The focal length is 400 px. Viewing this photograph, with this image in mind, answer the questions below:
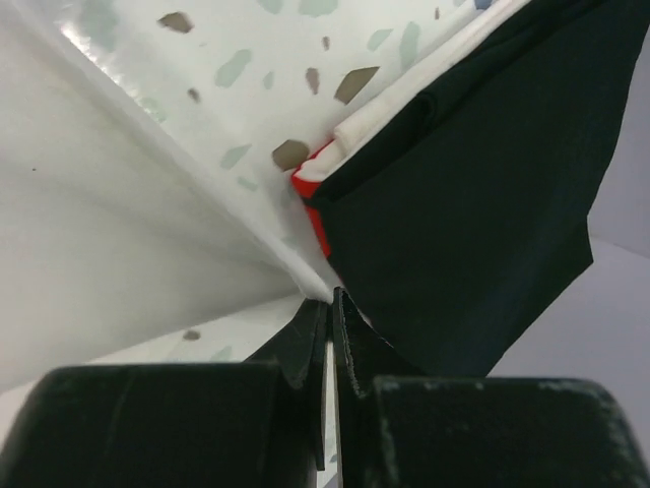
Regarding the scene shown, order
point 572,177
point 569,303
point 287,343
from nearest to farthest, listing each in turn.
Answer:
point 287,343, point 572,177, point 569,303

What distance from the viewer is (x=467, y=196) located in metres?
0.19

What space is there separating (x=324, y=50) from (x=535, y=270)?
216mm

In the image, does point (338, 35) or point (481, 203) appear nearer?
point (338, 35)

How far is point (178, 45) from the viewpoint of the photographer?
0.14 m

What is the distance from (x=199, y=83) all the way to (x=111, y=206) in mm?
56

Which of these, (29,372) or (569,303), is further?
(569,303)

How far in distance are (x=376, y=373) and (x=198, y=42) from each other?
0.13 meters

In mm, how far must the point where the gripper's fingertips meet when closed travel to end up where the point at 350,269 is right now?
27

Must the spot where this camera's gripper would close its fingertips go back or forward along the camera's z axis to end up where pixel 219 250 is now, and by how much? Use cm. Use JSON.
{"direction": "forward", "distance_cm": 3.1}

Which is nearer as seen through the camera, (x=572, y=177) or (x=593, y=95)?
(x=593, y=95)

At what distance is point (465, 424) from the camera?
0.03 meters

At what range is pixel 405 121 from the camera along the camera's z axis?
16.6cm

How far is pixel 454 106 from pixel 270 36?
8.0cm

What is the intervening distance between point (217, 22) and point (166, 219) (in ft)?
0.25

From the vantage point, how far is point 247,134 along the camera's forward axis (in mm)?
163

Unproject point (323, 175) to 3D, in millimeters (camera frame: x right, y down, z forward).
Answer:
(-4, -32, 169)

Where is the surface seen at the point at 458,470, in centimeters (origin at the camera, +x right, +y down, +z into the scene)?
(0.9, 1.6, 2.9)

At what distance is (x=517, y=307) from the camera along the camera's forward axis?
0.29 metres

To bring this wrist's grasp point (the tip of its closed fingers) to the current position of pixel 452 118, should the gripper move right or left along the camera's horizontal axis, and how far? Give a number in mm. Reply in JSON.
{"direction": "right", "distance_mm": 51}

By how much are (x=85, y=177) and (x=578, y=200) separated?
0.30 m

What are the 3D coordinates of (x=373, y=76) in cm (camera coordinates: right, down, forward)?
(1.9, -8.2, 18.8)

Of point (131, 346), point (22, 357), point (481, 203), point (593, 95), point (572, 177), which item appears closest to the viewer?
point (22, 357)

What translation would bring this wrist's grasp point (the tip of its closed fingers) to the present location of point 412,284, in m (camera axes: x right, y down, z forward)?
(0.040, -0.002, 0.044)

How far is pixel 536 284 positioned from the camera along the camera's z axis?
303 millimetres

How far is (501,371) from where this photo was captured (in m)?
0.38

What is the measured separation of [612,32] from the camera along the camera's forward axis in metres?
0.21
